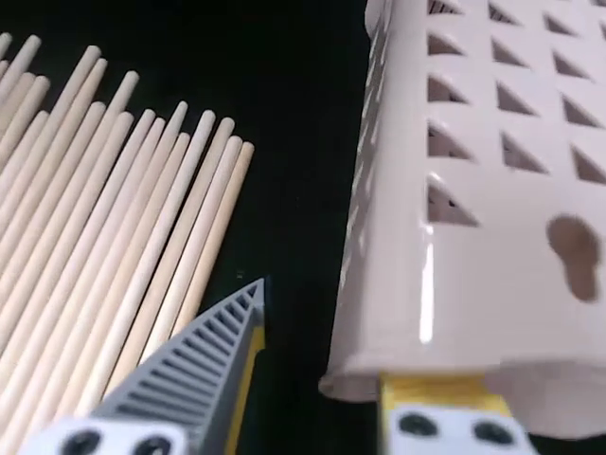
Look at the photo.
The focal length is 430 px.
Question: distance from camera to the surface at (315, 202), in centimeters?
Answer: 17.2 centimeters

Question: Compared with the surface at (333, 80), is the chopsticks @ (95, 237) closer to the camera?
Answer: yes

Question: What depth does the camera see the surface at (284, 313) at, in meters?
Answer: 0.152 meters

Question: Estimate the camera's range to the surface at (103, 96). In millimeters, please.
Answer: 184 millimeters

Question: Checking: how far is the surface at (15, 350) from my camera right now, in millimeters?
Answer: 139 millimeters

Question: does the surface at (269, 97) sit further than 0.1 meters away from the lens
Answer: yes

